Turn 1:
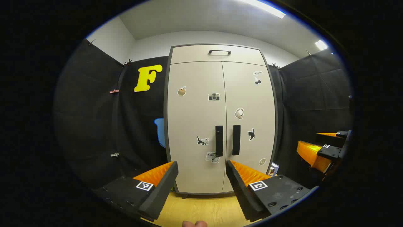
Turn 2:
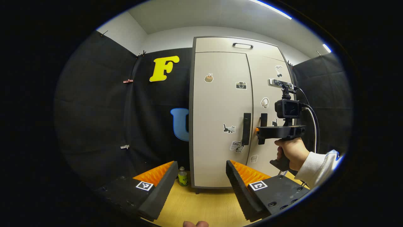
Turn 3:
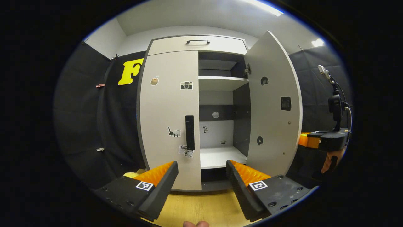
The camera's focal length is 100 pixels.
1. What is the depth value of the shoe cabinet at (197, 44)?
15.1 inches
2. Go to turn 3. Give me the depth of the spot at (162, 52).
14.7 inches
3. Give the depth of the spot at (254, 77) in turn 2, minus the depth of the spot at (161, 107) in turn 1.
-16.5 inches
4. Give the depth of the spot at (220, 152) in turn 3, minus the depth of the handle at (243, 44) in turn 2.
8.4 inches
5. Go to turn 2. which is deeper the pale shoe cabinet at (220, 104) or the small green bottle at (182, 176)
the small green bottle
